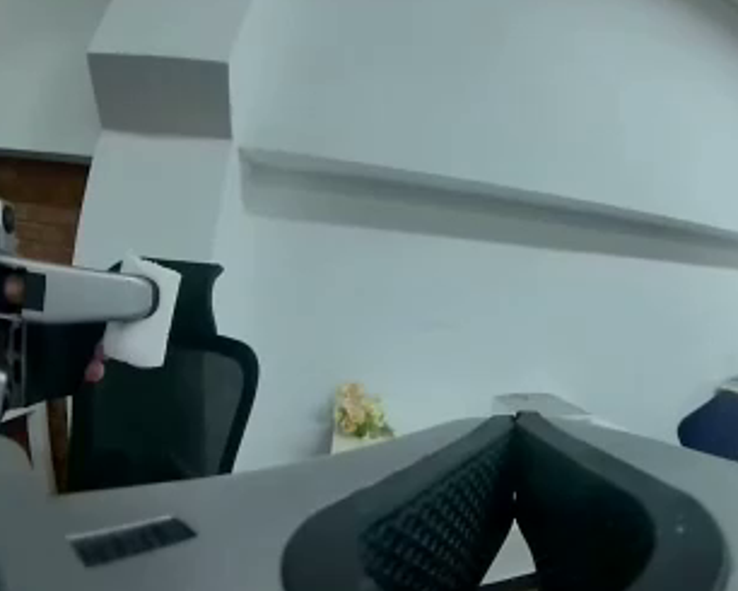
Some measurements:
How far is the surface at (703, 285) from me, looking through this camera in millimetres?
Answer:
1183 mm
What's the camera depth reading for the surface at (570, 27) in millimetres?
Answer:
992 mm
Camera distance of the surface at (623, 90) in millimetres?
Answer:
1003 mm
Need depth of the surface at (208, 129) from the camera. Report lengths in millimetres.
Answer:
923 mm
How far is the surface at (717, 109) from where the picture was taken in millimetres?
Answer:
1018 mm
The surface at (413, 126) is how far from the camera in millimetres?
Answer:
984 mm
